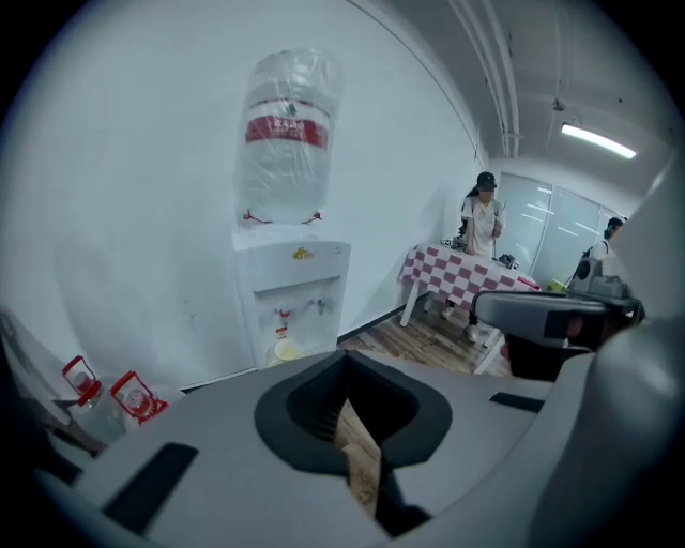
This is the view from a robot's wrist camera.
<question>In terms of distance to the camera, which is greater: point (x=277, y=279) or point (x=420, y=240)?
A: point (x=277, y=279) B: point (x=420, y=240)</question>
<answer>B</answer>
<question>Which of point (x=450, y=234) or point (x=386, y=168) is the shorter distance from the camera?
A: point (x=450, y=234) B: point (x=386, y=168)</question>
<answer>B</answer>
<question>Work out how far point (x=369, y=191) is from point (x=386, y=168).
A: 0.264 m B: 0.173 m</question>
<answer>B</answer>
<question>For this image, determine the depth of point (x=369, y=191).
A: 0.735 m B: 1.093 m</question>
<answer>A</answer>
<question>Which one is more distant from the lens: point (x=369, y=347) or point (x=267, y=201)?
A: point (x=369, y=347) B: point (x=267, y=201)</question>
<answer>A</answer>
